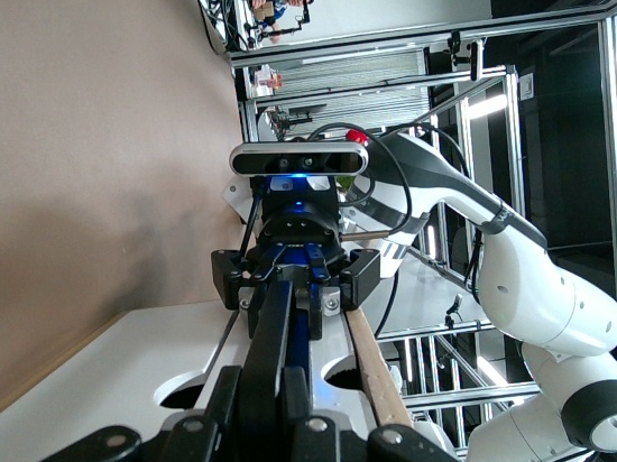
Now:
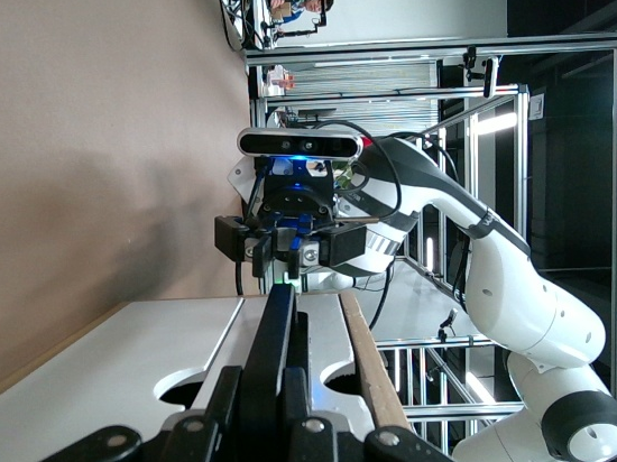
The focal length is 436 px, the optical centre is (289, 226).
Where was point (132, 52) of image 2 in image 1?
[113, 62]
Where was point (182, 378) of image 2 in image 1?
[183, 381]
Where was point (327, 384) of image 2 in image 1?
[327, 379]
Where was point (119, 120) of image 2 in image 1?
[104, 131]
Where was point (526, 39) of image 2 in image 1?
[510, 19]
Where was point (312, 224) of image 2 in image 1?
moved
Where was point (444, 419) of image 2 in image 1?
[459, 405]
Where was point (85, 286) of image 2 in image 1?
[82, 299]
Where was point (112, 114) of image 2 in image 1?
[97, 126]
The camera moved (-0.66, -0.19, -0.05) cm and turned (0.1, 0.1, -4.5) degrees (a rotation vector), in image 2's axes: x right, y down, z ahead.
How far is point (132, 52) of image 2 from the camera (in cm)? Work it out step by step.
Match in image 1: (113, 62)
Lens distortion: small
Without the rotation = (113, 62) rotated by (-0.1, -0.1, 4.5) degrees = (126, 49)
Parallax in x = 126 − 132 = -6 px, too small to triangulate
Depth by eye ≈ 45.0 cm
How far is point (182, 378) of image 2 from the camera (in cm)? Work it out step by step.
Match in image 1: (183, 381)
Lens distortion: small
Without the rotation = (183, 381) rotated by (-0.1, -0.1, 4.5) degrees = (170, 373)
Parallax in x = 170 − 182 = -12 px
Pixels from centre = 170 − 289 = -119 px
Depth = (focal length × move right − pixels from centre × move ahead) ÷ parallax = (436 × (-0.66) − (-119) × (-0.05)) ÷ (-12) = (-287.76 − 5.95) ÷ (-12) = -293.71 ÷ (-12) = 24.5 cm
